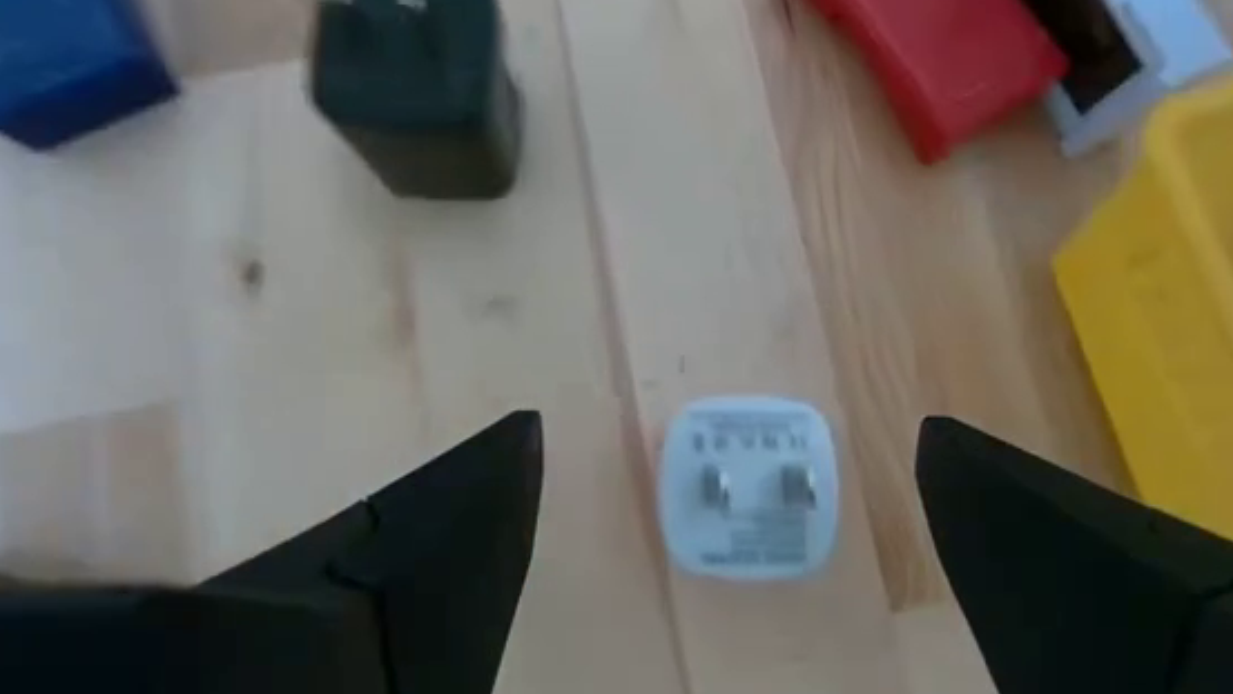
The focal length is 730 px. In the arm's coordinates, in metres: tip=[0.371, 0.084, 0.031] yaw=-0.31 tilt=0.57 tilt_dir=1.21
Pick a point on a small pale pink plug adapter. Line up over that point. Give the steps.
Small pale pink plug adapter: at (748, 487)
Spot straight below the gripper: (728, 447)
Offset right in the picture ≈ 0.003 m
Offset up in the picture ≈ -0.006 m
Picture right, in the arm's axes = (cos(yaw), sin(yaw)) = (cos(-0.31), sin(-0.31)) = (0.952, -0.305)
Picture up, in the arm's axes = (-sin(yaw), cos(yaw)) = (0.305, 0.952)
Move = offset right · picture right + offset up · picture up = 0.003 · (0.952, -0.305) + (-0.006) · (0.305, 0.952) = (0.001, -0.007) m
New position = tip + move = (0.371, 0.084) + (0.001, -0.007) = (0.372, 0.077) m
Length of the move = √(0.001² + (-0.007)²) = 0.007 m
Lined up before the move (within 0.02 m)? 0.007 < 0.02, so yes
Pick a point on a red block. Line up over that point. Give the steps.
Red block: at (919, 27)
Spot straight below the gripper: (728, 447)
Offset right in the picture ≈ 0.045 m
Offset up in the picture ≈ 0.091 m
Picture right, in the arm's axes = (cos(yaw), sin(yaw)) = (cos(-0.31), sin(-0.31)) = (0.952, -0.305)
Picture up, in the arm's axes = (-sin(yaw), cos(yaw)) = (0.305, 0.952)
Move = offset right · picture right + offset up · picture up = 0.045 · (0.952, -0.305) + 0.091 · (0.305, 0.952) = (0.071, 0.073) m
New position = tip + move = (0.371, 0.084) + (0.071, 0.073) = (0.442, 0.157) m
Length of the move = √(0.071² + 0.073²) = 0.102 m
Lined up before the move (within 0.02 m)? 0.102 ≥ 0.02, so no
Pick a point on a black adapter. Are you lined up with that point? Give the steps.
Black adapter: at (415, 79)
Spot straight below the gripper: (728, 447)
Offset right in the picture ≈ -0.054 m
Offset up in the picture ≈ 0.063 m
Picture right, in the arm's axes = (cos(yaw), sin(yaw)) = (cos(-0.31), sin(-0.31)) = (0.952, -0.305)
Picture up, in the arm's axes = (-sin(yaw), cos(yaw)) = (0.305, 0.952)
Move = offset right · picture right + offset up · picture up = -0.054 · (0.952, -0.305) + 0.063 · (0.305, 0.952) = (-0.032, 0.076) m
New position = tip + move = (0.371, 0.084) + (-0.032, 0.076) = (0.339, 0.160) m
Length of the move = √((-0.032)² + 0.076²) = 0.082 m
Lined up (within 0.02 m)? 0.082 ≥ 0.02, so no
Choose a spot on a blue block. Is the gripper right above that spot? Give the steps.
Blue block: at (43, 27)
Spot straight below the gripper: (728, 447)
Offset right in the picture ≈ -0.139 m
Offset up in the picture ≈ 0.086 m
Picture right, in the arm's axes = (cos(yaw), sin(yaw)) = (cos(-0.31), sin(-0.31)) = (0.952, -0.305)
Picture up, in the arm's axes = (-sin(yaw), cos(yaw)) = (0.305, 0.952)
Move = offset right · picture right + offset up · picture up = -0.139 · (0.952, -0.305) + 0.086 · (0.305, 0.952) = (-0.106, 0.124) m
New position = tip + move = (0.371, 0.084) + (-0.106, 0.124) = (0.265, 0.208) m
Length of the move = √((-0.106)² + 0.124²) = 0.163 m
Lined up (within 0.02 m)? 0.163 ≥ 0.02, so no
